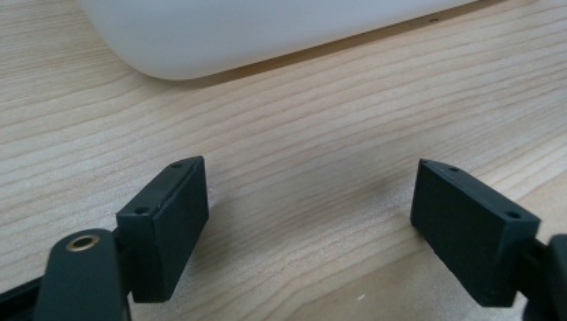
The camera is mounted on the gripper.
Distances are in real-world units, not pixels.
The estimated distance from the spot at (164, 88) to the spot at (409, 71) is 11.4 centimeters.
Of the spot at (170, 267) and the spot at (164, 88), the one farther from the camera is the spot at (164, 88).
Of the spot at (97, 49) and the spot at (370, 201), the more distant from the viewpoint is the spot at (97, 49).
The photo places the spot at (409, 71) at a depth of 14.1 centimeters.
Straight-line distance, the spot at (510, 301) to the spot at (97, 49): 18.3 centimeters.
